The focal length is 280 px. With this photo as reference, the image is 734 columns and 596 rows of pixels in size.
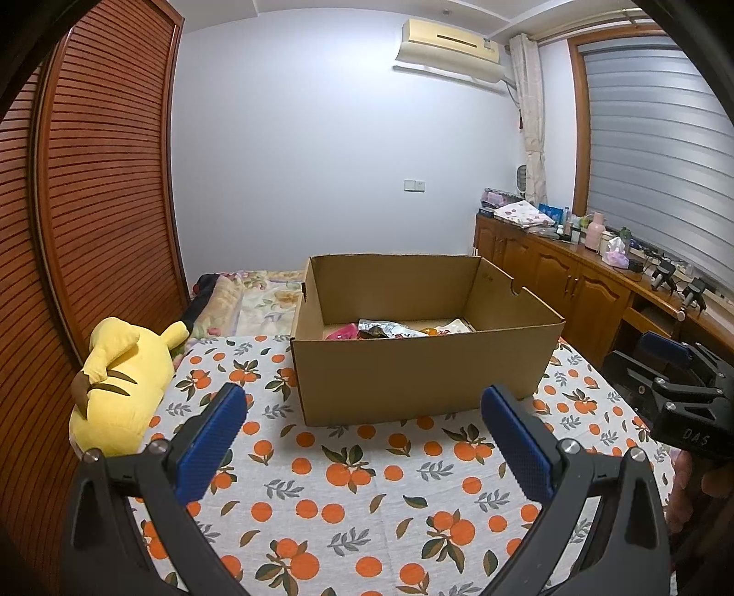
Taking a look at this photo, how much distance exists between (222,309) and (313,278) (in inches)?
25.19

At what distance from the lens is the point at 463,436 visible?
0.282 metres

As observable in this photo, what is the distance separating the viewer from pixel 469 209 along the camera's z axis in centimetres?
220.1

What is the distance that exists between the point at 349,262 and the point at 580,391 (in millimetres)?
426

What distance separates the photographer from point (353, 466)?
250 millimetres

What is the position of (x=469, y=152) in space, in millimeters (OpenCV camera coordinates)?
(864, -1253, 1971)

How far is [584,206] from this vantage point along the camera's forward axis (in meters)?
1.464

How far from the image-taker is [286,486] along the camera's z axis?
223mm

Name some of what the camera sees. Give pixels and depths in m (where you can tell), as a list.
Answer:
- yellow plush toy (119,385)
- floral blanket (262,298): 1.171 m
- orange-print cloth (349,486): 0.228 m
- slatted wooden wardrobe (92,206)
- open cardboard box (422,372): 0.267 m
- wooden cabinet (564,275): 1.321 m

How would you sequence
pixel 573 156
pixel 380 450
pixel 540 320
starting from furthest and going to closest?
1. pixel 573 156
2. pixel 540 320
3. pixel 380 450

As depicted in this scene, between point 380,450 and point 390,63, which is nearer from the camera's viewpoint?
point 380,450

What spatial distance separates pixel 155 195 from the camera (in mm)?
830

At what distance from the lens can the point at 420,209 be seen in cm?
214.8

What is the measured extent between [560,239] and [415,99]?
4.826 ft

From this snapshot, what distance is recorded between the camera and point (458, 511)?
0.199m

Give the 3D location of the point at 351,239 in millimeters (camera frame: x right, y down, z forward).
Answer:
(-107, -514, 2170)

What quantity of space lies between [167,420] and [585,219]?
2.168 meters
